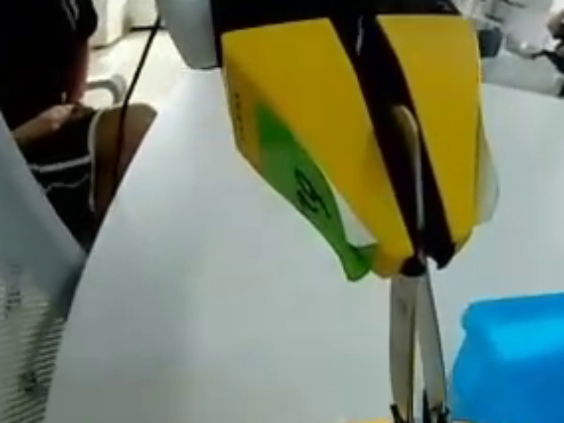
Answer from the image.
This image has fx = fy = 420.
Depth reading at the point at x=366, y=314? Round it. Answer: approximately 0.25 m
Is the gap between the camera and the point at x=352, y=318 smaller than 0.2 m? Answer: nope
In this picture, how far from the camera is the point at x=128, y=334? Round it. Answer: approximately 0.24 m
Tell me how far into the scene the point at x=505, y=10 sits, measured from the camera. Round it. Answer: approximately 1.95 m
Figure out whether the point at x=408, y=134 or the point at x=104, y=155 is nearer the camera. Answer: the point at x=408, y=134
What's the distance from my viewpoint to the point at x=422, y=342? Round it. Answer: approximately 0.08 m
